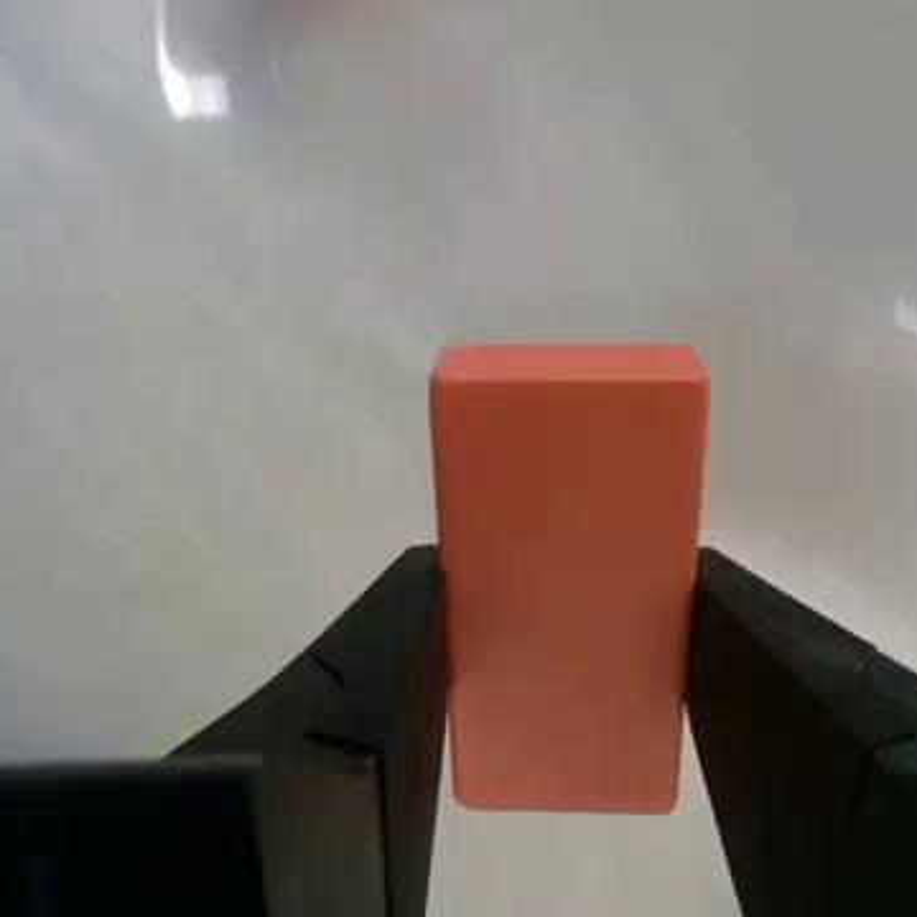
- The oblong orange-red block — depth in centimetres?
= 8.6
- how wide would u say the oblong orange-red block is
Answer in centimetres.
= 2.7
